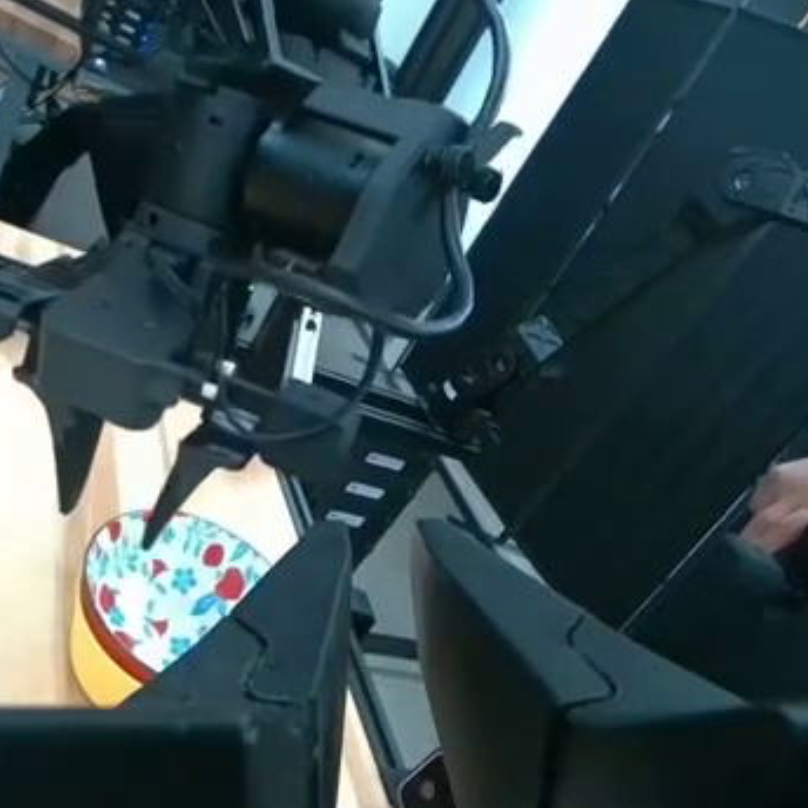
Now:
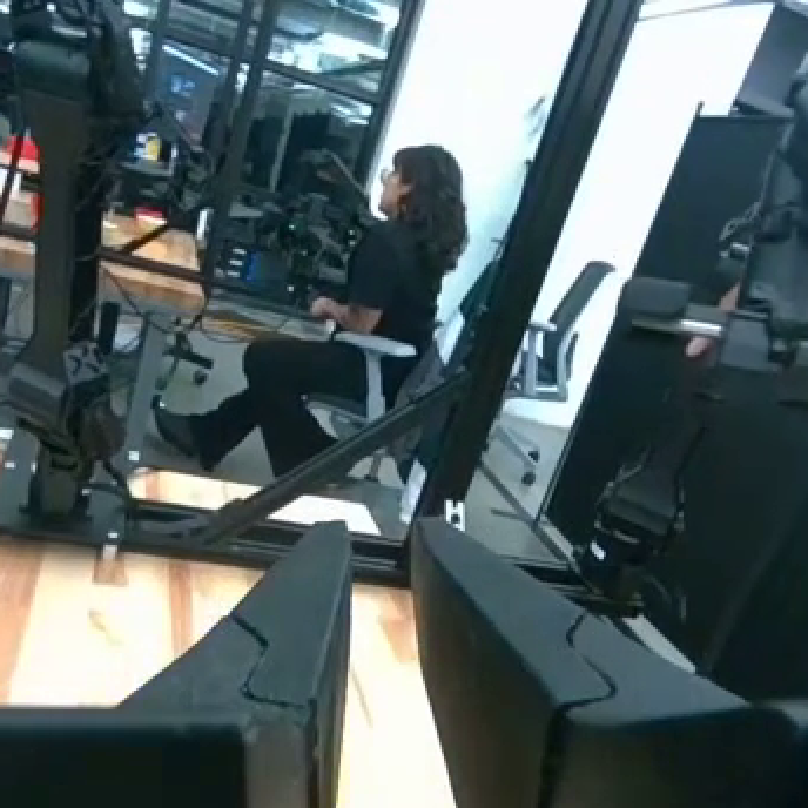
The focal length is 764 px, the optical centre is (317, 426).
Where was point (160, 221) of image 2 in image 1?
out of view
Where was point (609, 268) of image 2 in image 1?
[517, 132]
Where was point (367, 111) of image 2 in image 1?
out of view
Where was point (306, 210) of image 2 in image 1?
out of view
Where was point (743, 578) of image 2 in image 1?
[567, 455]
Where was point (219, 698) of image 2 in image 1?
on the gripper
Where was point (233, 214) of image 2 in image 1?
out of view
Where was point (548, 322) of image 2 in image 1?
hidden
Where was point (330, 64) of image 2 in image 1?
out of view
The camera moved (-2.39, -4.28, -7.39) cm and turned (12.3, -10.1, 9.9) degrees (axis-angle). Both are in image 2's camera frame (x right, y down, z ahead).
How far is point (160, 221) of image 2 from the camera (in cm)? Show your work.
In image 1: out of view, so can't triangulate
Depth: about 262.1 cm
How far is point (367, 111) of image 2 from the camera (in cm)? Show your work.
In image 1: out of view, so can't triangulate
Depth: about 436.8 cm
